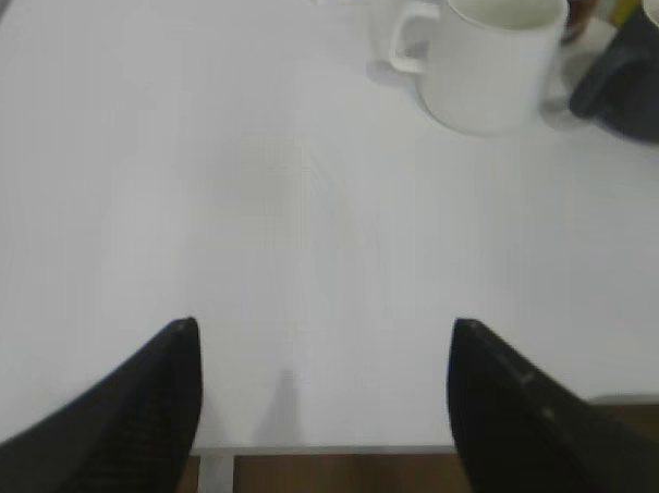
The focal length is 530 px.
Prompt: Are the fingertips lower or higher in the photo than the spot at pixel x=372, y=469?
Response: higher

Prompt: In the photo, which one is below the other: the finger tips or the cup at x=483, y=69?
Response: the finger tips

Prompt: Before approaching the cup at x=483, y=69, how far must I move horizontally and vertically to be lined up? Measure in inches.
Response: 4.4 inches right, 1.4 inches up

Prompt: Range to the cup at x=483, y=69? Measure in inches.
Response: 14.4 inches

